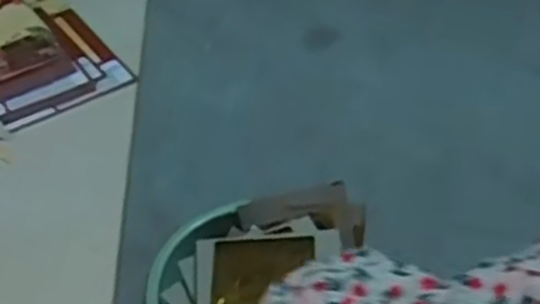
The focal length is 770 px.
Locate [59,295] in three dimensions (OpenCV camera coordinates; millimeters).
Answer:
(-122, 83, 438)

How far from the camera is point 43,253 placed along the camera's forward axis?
0.46m

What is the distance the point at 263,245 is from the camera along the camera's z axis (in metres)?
1.04

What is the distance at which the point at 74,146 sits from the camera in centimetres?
48.1

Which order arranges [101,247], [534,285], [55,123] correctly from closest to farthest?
[534,285] → [101,247] → [55,123]

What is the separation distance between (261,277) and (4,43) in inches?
22.52

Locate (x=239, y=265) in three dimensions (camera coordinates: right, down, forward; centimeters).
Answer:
(-4.1, 15.0, 101.6)

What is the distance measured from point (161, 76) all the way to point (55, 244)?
4.567 feet

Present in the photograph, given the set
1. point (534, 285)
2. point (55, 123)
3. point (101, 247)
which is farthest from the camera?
point (55, 123)

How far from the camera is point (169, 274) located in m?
1.04

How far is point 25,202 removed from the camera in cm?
47.0

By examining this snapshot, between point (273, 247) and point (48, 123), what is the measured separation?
22.95 inches

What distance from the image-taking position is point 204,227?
113.6 centimetres

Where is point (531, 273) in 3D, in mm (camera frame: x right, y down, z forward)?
(106, 49, 325)

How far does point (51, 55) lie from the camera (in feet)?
1.69

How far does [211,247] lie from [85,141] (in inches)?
22.34

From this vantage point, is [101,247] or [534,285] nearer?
[534,285]

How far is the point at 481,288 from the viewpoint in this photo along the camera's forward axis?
12.88 inches

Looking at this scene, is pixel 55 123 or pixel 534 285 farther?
pixel 55 123

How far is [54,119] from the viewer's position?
19.62 inches

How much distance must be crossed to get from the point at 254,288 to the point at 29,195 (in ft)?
1.81

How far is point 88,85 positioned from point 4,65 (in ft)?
0.19
